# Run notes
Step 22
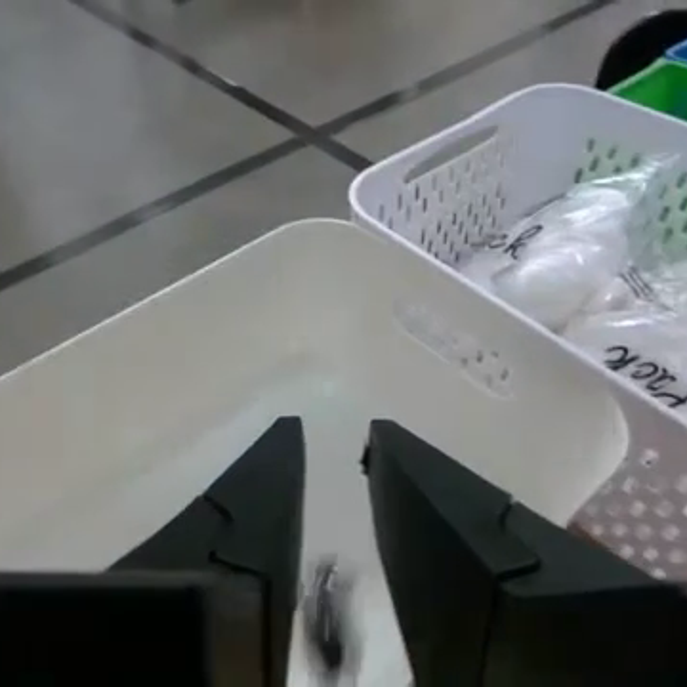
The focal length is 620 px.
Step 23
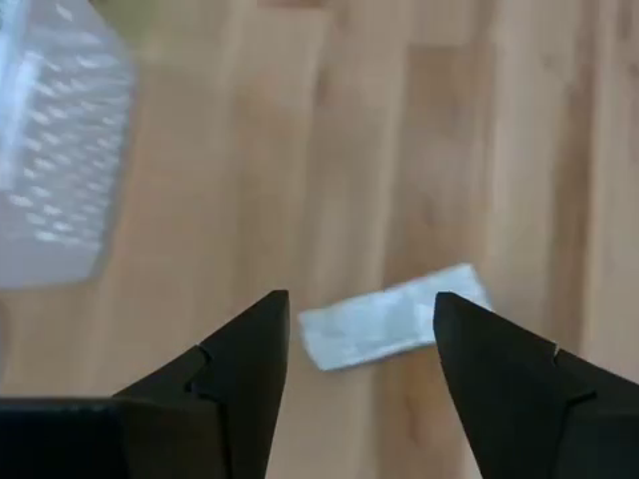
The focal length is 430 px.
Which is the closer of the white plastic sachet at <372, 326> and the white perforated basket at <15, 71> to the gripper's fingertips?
the white plastic sachet

